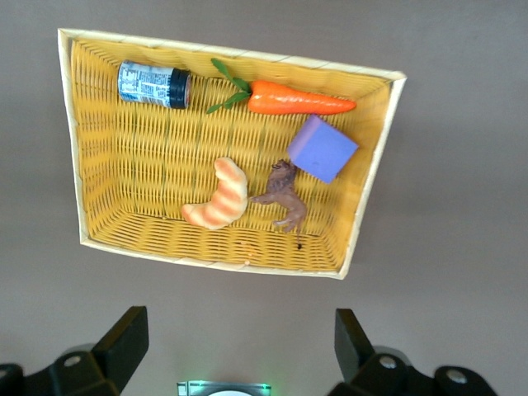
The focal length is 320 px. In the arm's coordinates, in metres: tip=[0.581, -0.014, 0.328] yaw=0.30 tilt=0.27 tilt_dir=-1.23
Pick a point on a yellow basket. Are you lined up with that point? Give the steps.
Yellow basket: at (143, 157)
Going straight down, the gripper lands at: (253, 157)
Gap right in the picture: about -0.157 m
Gap up in the picture: about 0.003 m
Picture right, in the arm's axes = (cos(yaw), sin(yaw)) = (cos(0.30), sin(0.30)) = (0.955, 0.296)
Picture up, in the arm's axes = (-sin(yaw), cos(yaw)) = (-0.296, 0.955)
Move = gap right * picture right + gap up * picture up = -0.157 * (0.955, 0.296) + 0.003 * (-0.296, 0.955) = (-0.151, -0.044) m
New position = tip + move = (0.581, -0.014) + (-0.151, -0.044) = (0.430, -0.058) m
Distance to move = sqrt((-0.151)^2 + (-0.044)^2) = 0.157 m
Lined up (within 0.02 m)? 0.157 >= 0.02, so no
